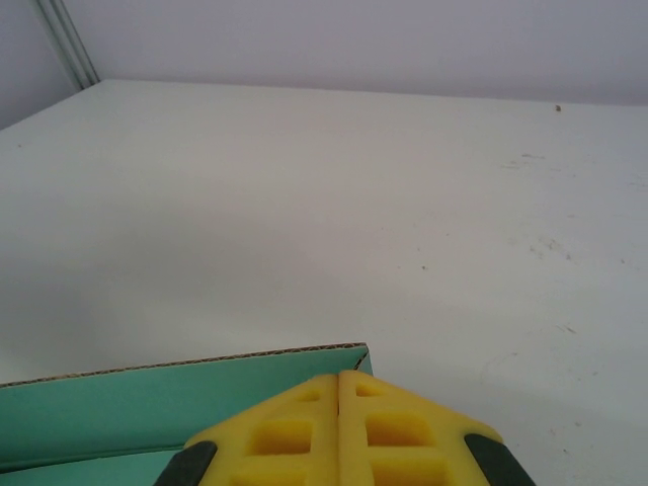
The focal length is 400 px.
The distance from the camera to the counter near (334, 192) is 0.385 m.
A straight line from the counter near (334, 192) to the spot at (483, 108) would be 0.241 m long.
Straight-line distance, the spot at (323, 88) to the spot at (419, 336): 0.440 m.
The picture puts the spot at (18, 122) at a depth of 0.627 m.
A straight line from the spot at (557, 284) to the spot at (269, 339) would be 0.202 m long.
